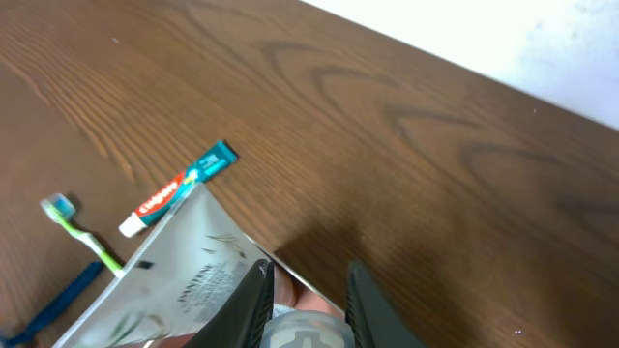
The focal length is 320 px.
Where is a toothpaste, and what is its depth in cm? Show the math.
Pixel: (220, 158)
Edge pixels: (125, 234), (230, 148)
Span in pixels = sqrt((230 - 125)^2 + (234 - 148)^2) = 136 px
Actual span ≈ 14.6 cm
Distance from the camera = focal length * actual span / span in pixels = 320 * 14.6 / 136 = 34.4 cm
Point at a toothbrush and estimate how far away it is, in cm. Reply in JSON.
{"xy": [56, 206], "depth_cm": 37.0}
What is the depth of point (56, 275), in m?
0.35
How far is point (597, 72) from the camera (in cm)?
28.3
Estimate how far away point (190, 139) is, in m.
0.40
